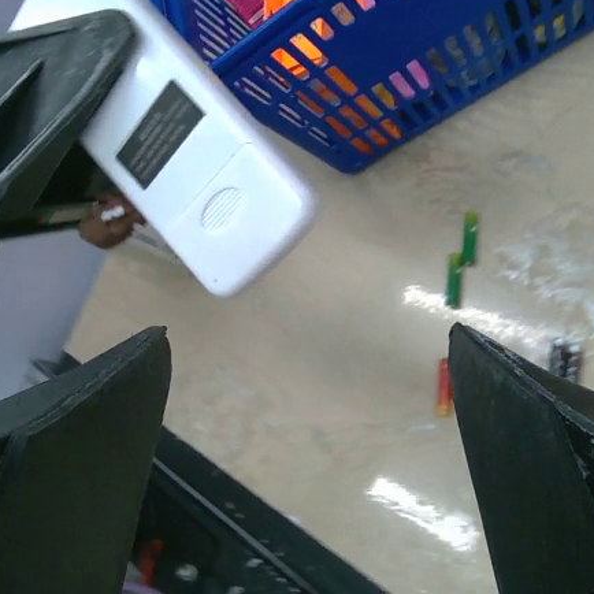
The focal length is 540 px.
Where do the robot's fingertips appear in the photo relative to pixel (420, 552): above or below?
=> above
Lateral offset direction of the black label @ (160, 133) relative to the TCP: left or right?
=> left
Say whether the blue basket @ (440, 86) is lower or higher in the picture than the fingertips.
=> higher
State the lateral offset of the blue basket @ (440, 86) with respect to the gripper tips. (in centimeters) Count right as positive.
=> +11
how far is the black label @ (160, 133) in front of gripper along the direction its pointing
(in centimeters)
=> 7
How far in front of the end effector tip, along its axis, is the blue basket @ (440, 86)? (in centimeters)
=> 32
